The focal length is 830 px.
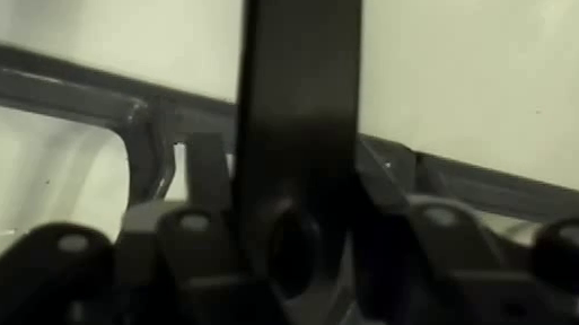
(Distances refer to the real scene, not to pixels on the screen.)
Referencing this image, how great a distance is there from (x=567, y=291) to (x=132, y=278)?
0.201ft

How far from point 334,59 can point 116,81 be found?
0.124 m

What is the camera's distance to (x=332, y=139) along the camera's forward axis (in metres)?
0.149

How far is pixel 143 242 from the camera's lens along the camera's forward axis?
12.5 cm

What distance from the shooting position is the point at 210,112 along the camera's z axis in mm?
272

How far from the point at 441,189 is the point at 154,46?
0.454 ft

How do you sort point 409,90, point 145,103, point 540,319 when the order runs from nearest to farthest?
point 540,319 → point 145,103 → point 409,90

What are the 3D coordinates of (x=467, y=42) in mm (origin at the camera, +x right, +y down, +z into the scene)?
(64, -45, 320)

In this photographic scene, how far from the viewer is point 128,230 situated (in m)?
0.130

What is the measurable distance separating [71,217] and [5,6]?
0.103 metres

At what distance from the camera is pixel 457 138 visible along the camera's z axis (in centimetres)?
34.4

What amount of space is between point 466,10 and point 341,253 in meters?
0.181

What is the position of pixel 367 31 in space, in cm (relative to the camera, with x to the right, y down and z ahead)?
(2.6, -4.6, 29.4)

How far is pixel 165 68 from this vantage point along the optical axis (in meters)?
0.261

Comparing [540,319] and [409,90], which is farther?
[409,90]

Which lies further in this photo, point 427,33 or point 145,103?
point 427,33

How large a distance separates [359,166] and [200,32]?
0.119 meters

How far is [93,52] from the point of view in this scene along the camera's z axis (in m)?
0.245

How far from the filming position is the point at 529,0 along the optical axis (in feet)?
1.063

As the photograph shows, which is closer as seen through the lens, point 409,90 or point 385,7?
point 385,7

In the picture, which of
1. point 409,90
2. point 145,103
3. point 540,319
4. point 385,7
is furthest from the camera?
point 409,90

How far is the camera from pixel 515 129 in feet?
1.173

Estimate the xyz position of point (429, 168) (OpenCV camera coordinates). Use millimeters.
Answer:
(52, 2, 338)
